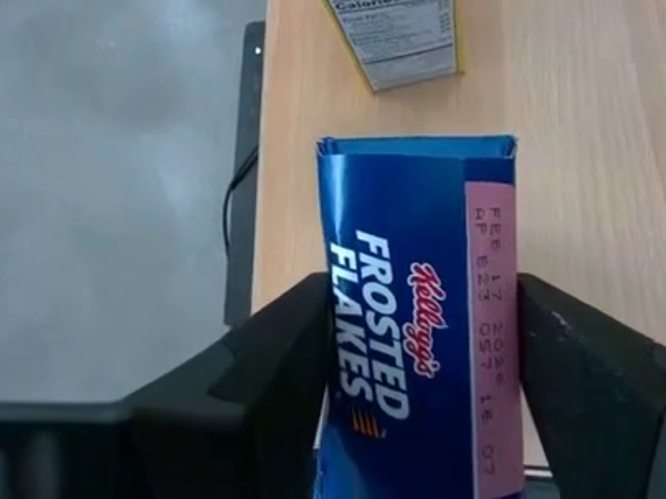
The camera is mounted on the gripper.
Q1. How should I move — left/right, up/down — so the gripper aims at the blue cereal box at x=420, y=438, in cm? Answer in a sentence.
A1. Correction is 0.3 cm left and 1.1 cm down.

